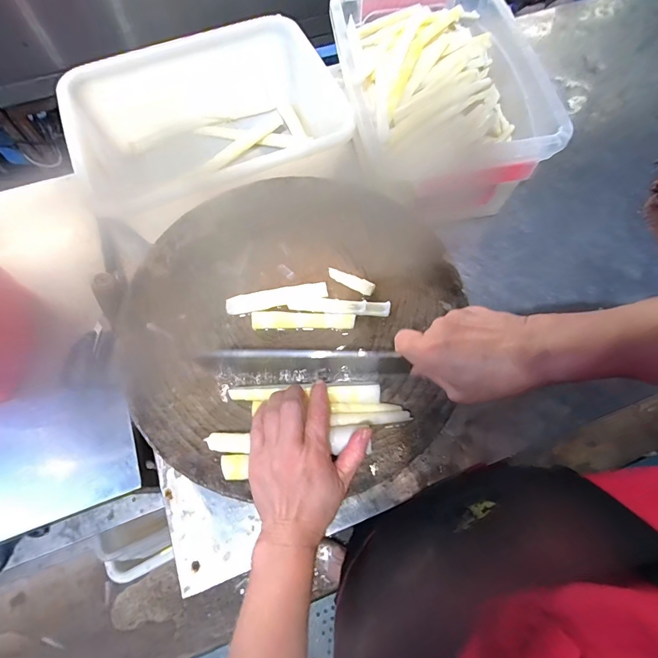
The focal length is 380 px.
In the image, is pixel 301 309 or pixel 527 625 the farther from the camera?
pixel 301 309

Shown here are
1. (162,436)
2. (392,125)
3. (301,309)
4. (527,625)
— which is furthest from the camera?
(392,125)

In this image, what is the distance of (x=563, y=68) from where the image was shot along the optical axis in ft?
2.584

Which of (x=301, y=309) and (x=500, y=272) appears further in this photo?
(x=500, y=272)

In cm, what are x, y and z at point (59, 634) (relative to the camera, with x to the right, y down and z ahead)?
(-75.5, 85.7, 105.3)

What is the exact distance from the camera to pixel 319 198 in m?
0.499

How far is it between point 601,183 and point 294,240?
1.924ft

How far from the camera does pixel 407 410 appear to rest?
40.1cm

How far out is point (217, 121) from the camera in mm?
704

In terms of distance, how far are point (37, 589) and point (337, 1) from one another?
160.2 cm

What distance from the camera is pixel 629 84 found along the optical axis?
0.732 metres

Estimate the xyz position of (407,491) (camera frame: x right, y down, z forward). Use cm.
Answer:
(9.9, 20.6, 47.5)

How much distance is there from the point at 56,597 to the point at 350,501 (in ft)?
3.784

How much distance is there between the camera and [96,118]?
61.0 cm

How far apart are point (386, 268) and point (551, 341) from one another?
9.19 inches

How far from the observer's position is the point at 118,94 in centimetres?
61.9

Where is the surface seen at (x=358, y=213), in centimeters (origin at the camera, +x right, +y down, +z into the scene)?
(3.8, -15.0, 48.8)

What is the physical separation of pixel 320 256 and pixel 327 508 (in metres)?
0.286

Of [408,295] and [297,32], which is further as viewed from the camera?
[297,32]

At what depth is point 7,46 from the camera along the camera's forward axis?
2.966 feet

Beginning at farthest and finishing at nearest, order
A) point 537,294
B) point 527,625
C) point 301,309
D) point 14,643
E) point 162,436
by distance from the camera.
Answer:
point 14,643, point 537,294, point 301,309, point 162,436, point 527,625

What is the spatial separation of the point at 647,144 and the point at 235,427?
0.860m

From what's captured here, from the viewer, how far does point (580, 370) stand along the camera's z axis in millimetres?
259
